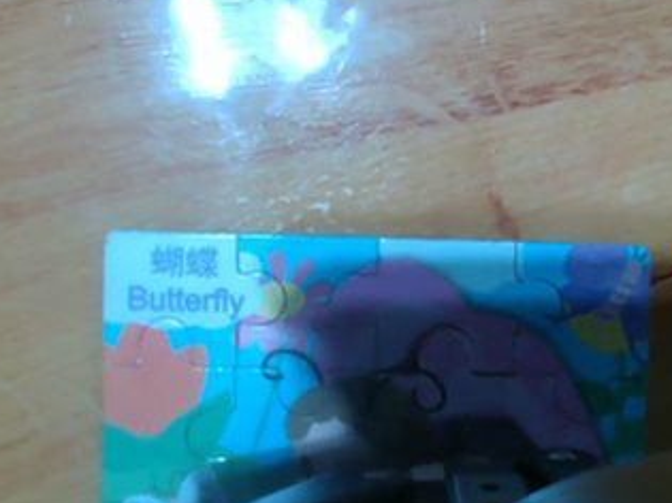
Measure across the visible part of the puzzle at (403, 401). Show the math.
Real size ≈ 12.0 cm
Endpoints: (106, 398), (644, 404)
Size in pixels = √((644 − 106)² + (404 − 398)²) = 538 px
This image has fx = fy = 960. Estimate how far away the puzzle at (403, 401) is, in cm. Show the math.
Depth = focal length × real size / size in pixels = 960 × 12.0 / 538 = 21.4 cm
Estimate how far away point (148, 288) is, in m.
0.213
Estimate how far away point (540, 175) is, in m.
0.216
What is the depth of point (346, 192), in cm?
21.5
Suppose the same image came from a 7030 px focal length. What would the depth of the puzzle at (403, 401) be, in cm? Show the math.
Depth = focal length × real size / size in pixels = 7030 × 12.0 / 538 = 156.8 cm
